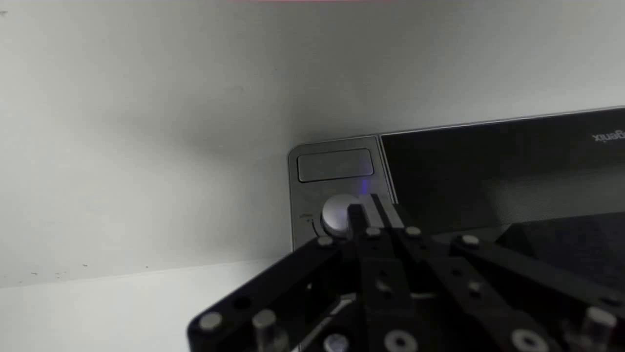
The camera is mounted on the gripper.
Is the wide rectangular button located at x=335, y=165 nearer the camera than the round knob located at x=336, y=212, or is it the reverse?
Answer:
The round knob.
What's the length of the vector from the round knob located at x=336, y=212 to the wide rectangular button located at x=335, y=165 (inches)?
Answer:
About 1.9 inches.
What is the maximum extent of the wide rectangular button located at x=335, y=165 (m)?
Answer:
About 0.060 metres.
